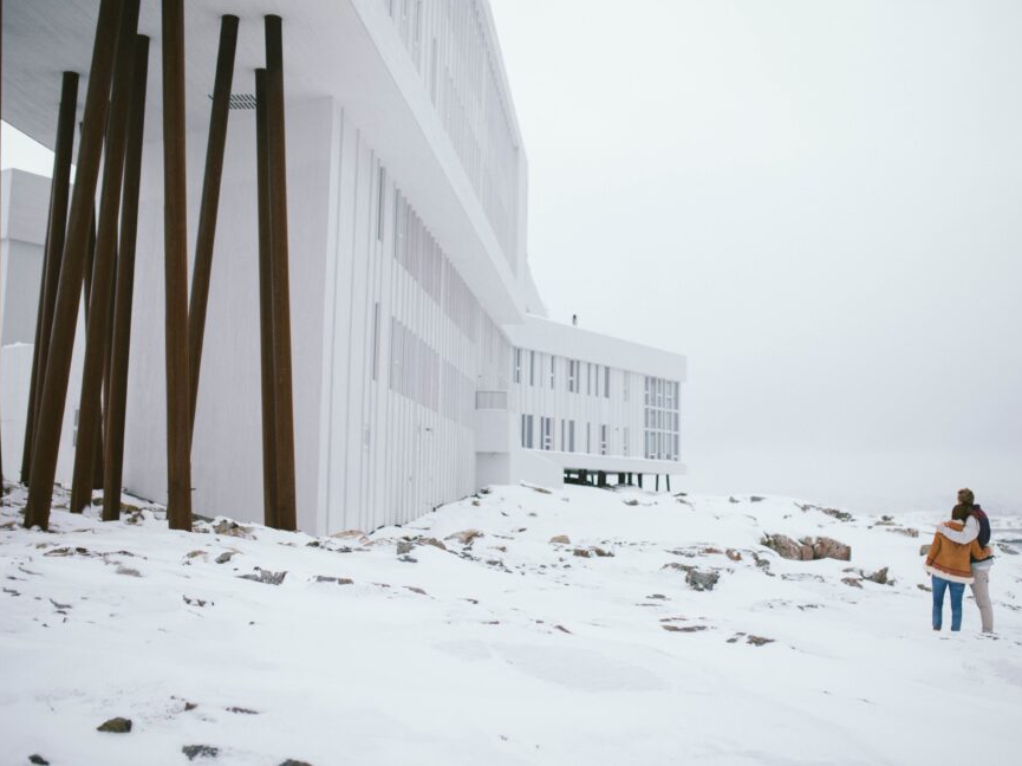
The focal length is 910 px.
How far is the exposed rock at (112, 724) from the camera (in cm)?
381.8
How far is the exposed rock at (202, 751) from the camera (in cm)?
376.4
